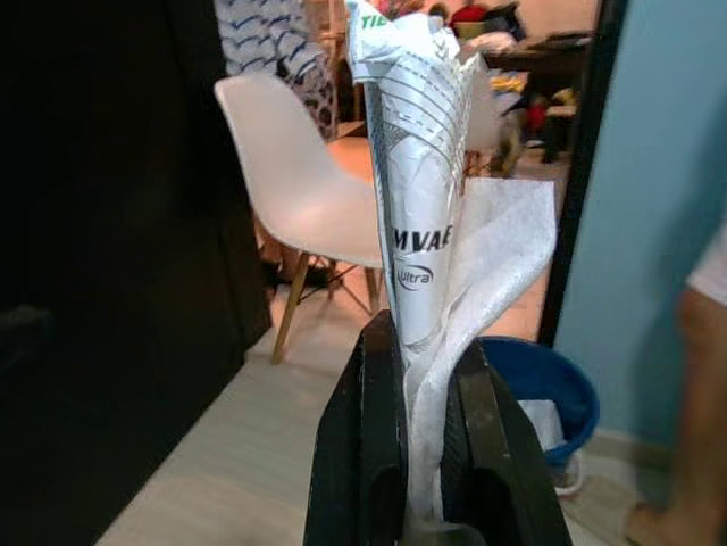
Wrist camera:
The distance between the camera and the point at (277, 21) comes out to 1105 millimeters.
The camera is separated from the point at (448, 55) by 69 millimeters.
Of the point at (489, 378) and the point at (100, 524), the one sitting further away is the point at (100, 524).
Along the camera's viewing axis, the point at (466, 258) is 83 millimeters out.
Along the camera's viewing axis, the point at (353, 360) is 82 millimeters out.
